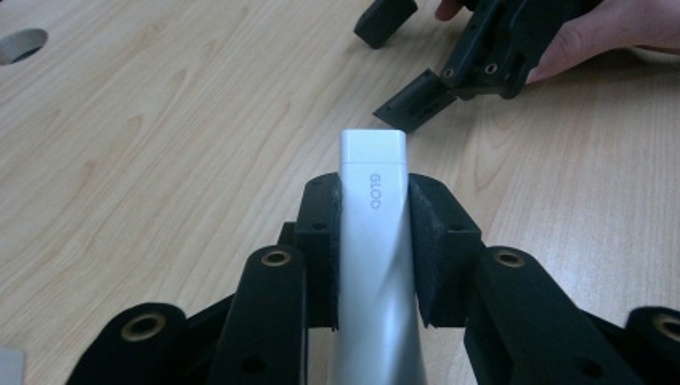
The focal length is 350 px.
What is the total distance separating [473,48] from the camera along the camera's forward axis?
0.529 ft

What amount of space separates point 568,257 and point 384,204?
12.0 cm

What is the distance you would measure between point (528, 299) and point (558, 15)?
0.15m

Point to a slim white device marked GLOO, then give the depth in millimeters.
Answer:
[374,233], 88 millimeters

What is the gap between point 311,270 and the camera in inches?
3.03

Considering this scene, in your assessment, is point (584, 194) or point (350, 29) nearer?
point (584, 194)

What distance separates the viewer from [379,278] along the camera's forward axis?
0.08 meters

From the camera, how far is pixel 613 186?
17.7 cm

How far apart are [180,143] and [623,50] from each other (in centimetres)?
29.3

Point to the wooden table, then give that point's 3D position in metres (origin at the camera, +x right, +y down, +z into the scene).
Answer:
(161, 145), at (-0.114, -0.031, 0.221)

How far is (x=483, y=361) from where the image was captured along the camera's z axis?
6.7cm

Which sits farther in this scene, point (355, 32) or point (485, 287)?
point (355, 32)

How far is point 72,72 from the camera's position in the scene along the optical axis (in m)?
0.27

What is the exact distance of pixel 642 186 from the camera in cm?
17.5

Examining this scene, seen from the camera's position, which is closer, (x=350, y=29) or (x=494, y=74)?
(x=494, y=74)

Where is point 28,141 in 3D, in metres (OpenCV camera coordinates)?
(-0.212, -0.035, 0.234)

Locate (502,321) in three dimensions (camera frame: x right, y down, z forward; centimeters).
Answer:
(2.7, 2.2, 5.9)

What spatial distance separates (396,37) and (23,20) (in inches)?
13.45

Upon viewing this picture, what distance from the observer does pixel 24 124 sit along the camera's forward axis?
244 millimetres
